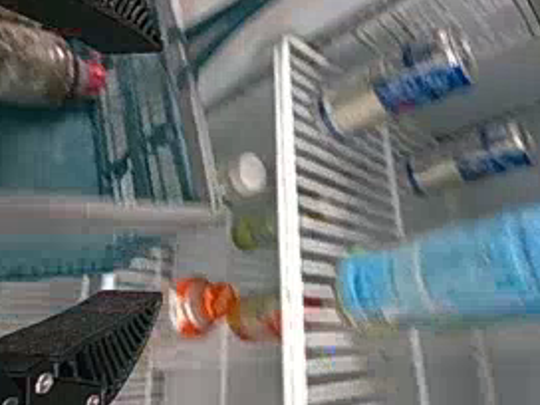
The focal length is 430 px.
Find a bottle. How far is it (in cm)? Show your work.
Pixel: (505, 265)
Edges: (498, 214), (508, 317)
Size in pixels = √((508 − 498)² + (317 − 214)²) = 103 px
Actual size ≈ 6.4 cm
Distance from the camera = focal length × actual size / size in pixels = 430 × 6.4 / 103 = 26.7 cm
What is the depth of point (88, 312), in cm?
14.3
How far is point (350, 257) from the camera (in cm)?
33.5
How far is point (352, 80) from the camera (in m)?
0.358
